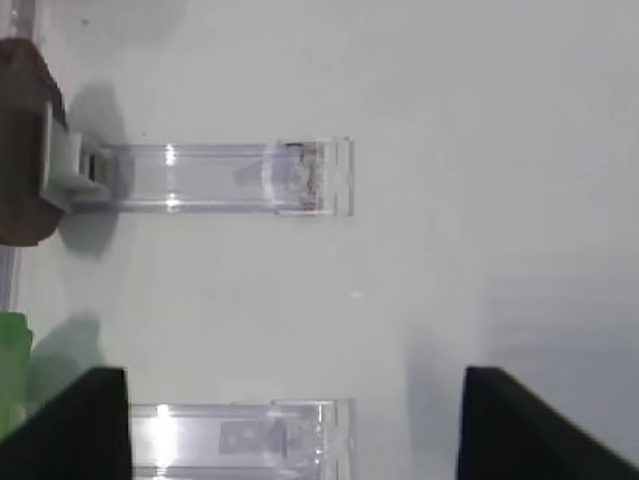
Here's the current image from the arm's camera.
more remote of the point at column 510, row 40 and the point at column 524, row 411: point at column 510, row 40
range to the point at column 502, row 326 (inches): 13.8
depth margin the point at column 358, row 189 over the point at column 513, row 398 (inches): 10.3
